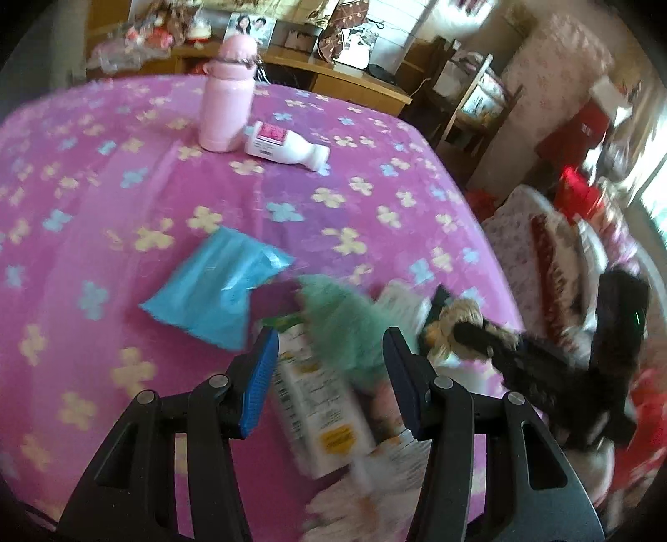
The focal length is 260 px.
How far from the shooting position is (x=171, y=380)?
15.6 cm

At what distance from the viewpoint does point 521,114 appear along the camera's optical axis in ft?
3.415

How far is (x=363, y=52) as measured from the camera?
109.3 centimetres

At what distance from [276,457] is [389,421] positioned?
93mm

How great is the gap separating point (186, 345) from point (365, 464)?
0.158 m

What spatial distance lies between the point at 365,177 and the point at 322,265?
200 mm

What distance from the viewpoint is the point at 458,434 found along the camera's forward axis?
0.052m

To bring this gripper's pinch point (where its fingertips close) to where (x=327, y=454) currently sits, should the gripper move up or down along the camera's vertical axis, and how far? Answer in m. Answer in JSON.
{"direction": "down", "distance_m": 0.083}

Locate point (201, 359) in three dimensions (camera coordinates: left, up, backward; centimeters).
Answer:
(10.1, -6.8, -17.5)

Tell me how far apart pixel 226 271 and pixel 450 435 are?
0.612ft

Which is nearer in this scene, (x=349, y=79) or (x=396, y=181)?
(x=396, y=181)

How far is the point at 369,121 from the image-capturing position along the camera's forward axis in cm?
55.2

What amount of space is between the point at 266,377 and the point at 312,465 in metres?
0.088

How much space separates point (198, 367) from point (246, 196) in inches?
7.69

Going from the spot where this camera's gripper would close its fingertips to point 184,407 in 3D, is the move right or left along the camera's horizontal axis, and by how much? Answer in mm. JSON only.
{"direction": "left", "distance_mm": 47}

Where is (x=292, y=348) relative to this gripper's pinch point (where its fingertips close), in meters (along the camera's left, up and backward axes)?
(0.026, -0.017, -0.039)

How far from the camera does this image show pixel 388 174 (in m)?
0.425

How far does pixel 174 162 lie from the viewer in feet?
0.885

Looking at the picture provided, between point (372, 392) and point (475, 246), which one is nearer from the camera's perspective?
point (372, 392)

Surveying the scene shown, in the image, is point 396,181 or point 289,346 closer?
point 289,346

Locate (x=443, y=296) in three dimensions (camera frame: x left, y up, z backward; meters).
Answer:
(-0.133, -0.028, -0.280)

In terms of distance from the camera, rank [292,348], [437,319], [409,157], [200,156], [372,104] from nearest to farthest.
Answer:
[292,348] → [437,319] → [200,156] → [409,157] → [372,104]

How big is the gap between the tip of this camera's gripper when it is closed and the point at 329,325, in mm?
33

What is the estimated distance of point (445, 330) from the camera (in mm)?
189

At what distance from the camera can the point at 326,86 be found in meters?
1.060

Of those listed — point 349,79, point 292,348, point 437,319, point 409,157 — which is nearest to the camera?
point 292,348

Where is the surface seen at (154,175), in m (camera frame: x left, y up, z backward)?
(0.218, 0.120, -0.248)
